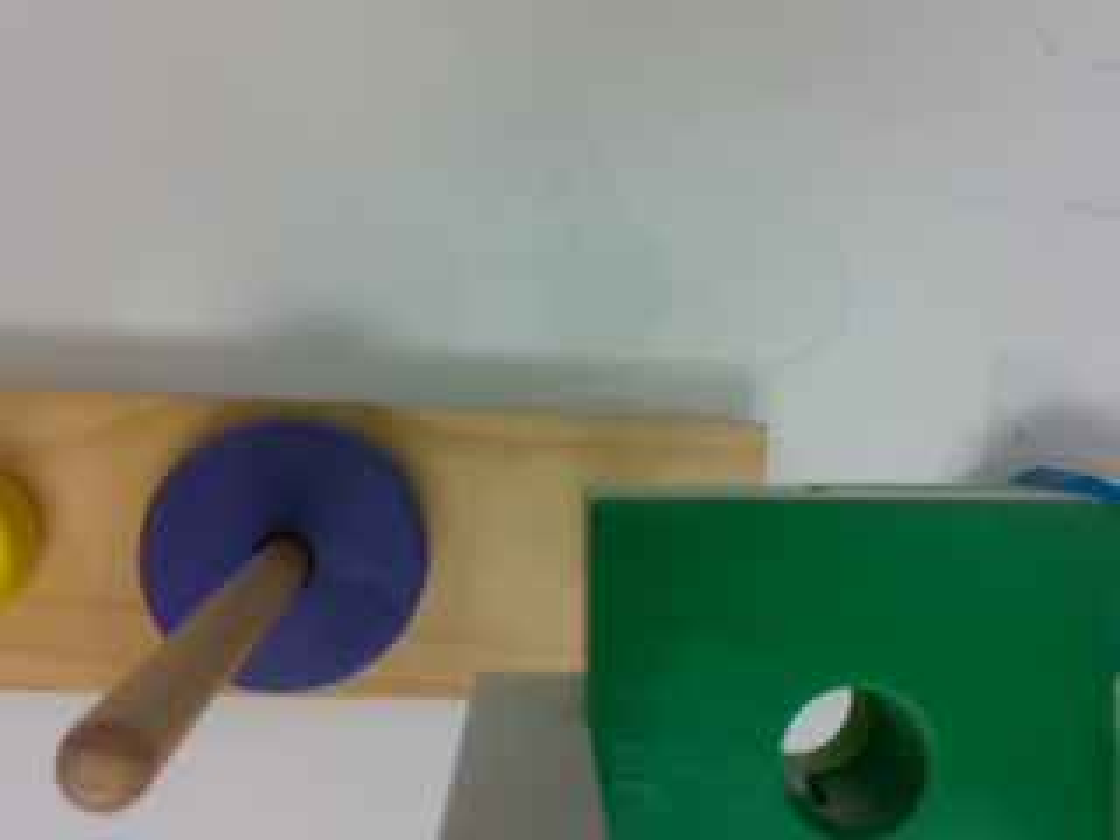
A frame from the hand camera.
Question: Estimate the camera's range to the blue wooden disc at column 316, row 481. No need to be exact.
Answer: 290 millimetres

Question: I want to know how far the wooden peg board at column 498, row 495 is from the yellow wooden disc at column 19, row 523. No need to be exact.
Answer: 131 millimetres

